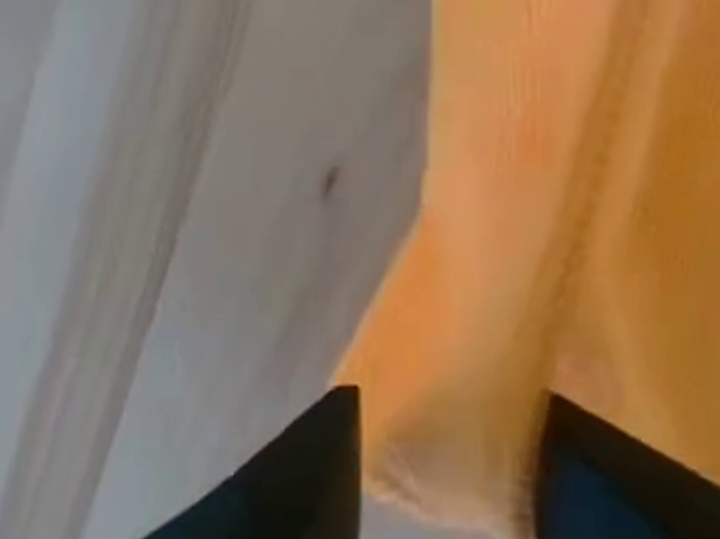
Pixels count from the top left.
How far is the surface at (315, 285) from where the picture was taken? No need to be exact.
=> 149 mm
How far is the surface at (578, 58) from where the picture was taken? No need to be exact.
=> 115 mm
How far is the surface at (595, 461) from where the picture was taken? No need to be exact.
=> 82 mm
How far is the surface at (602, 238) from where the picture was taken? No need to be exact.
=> 125 mm
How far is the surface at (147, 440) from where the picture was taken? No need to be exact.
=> 163 mm
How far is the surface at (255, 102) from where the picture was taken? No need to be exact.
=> 151 mm
